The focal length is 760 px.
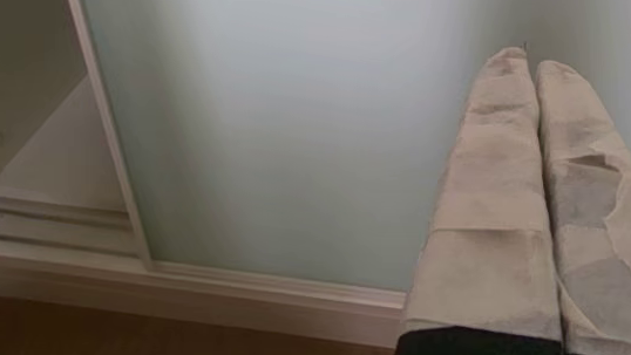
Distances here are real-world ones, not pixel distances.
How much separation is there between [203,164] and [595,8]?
450 millimetres

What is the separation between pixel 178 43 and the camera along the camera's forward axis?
749mm

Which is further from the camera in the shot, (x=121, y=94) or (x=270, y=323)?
(x=270, y=323)

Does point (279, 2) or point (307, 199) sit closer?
point (279, 2)

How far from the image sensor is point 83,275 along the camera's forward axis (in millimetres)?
1021

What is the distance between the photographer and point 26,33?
113.2 centimetres

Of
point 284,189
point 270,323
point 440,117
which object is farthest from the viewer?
point 270,323

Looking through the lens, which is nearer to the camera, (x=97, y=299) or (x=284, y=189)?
(x=284, y=189)

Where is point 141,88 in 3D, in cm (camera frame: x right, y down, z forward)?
(-17.0, -9.1, 80.0)

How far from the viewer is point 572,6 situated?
607 mm

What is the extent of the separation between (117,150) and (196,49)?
177 millimetres

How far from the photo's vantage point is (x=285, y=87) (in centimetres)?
75.2

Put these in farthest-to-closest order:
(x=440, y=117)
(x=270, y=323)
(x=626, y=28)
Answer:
(x=270, y=323) → (x=440, y=117) → (x=626, y=28)

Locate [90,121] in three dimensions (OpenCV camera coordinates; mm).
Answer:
(-324, -86, 1197)

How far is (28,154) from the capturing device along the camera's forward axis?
3.809 feet

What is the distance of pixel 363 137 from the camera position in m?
0.769

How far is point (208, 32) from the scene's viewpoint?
729 millimetres

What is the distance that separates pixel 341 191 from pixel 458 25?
25.2 cm

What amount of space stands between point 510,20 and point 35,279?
0.711m

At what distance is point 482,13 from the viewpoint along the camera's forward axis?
637 millimetres

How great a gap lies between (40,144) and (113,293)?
0.277m

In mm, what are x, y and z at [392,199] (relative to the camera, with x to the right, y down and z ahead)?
(85, 24, 820)

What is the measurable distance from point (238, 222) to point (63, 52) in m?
0.484
